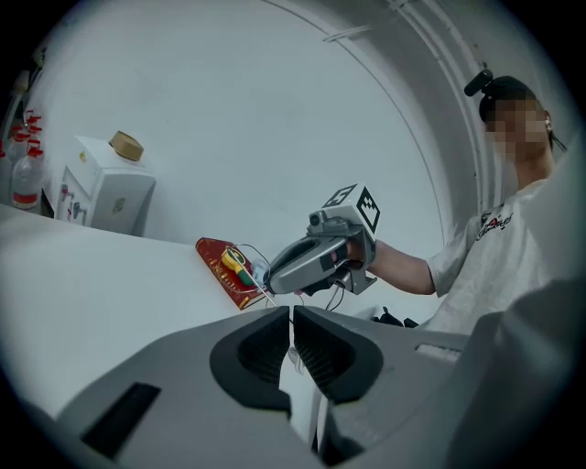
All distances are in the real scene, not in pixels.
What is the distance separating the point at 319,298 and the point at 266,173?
76.4 cm

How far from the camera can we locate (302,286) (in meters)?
0.150

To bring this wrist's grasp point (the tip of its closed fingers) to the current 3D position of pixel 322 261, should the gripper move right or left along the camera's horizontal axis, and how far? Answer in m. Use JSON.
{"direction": "right", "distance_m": 0.027}

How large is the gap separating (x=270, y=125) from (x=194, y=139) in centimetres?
34.6

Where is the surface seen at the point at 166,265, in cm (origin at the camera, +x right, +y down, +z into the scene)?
(-32.7, 7.3, 28.2)

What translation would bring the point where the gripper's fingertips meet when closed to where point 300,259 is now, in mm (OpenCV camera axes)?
(2, -28, 45)

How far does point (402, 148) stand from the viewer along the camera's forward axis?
0.761 meters

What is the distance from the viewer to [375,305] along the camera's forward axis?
0.864 metres

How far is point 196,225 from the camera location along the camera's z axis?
56.2 cm

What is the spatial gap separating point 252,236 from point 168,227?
0.414 metres

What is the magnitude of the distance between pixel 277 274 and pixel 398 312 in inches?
53.11

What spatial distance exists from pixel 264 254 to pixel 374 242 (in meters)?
0.582

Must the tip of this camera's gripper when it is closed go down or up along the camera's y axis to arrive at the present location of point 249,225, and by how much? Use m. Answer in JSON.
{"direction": "up", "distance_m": 0.106}

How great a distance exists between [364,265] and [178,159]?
76.3 centimetres

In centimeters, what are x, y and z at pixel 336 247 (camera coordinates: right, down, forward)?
(5.3, 1.3, 16.3)

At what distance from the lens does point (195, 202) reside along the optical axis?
53.5 cm

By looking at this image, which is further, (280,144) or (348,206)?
(280,144)

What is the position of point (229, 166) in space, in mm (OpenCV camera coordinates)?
(-275, -309, 536)

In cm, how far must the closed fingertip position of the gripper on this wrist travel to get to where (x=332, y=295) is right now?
85.4

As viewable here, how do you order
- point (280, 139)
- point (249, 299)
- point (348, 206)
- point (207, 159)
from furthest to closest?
point (280, 139)
point (207, 159)
point (249, 299)
point (348, 206)

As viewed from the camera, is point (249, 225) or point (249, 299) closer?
point (249, 299)

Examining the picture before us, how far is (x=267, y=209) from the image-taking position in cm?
63.7

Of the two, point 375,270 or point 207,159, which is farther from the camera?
point 207,159

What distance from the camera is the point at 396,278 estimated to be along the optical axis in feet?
0.796

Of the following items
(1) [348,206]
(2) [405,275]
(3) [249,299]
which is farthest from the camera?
(3) [249,299]

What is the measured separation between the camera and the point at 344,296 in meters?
0.825

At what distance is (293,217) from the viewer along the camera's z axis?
0.682 metres
